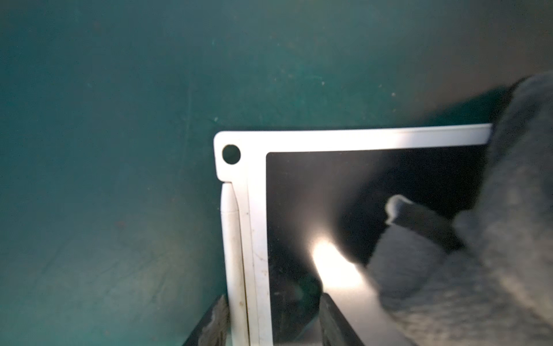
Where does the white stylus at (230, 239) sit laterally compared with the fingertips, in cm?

left by 2.0 cm

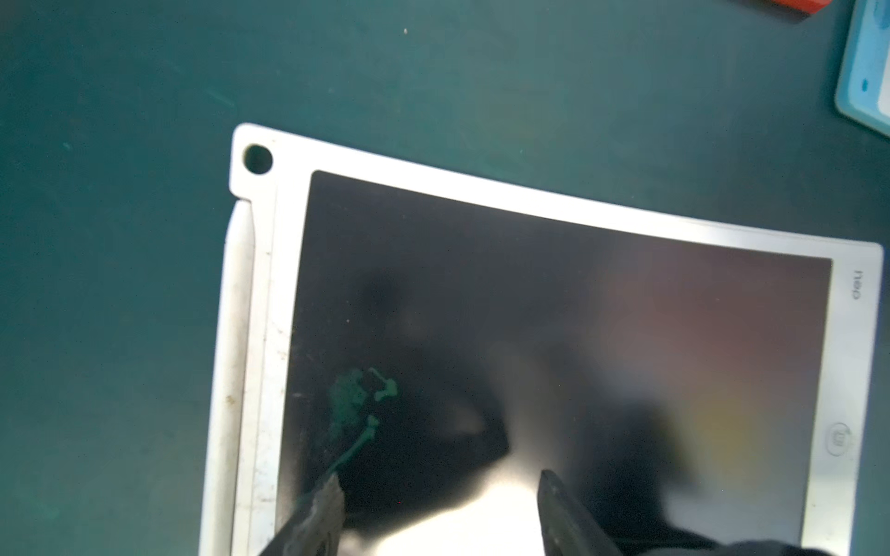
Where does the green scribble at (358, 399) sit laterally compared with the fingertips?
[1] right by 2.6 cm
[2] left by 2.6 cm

2

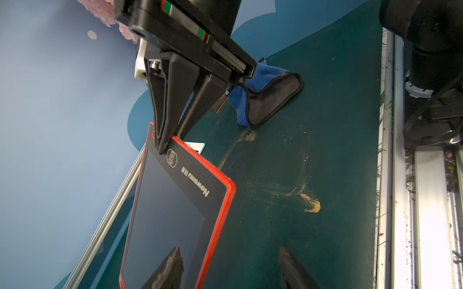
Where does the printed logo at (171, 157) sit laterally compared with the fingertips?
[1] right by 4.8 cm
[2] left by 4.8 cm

2

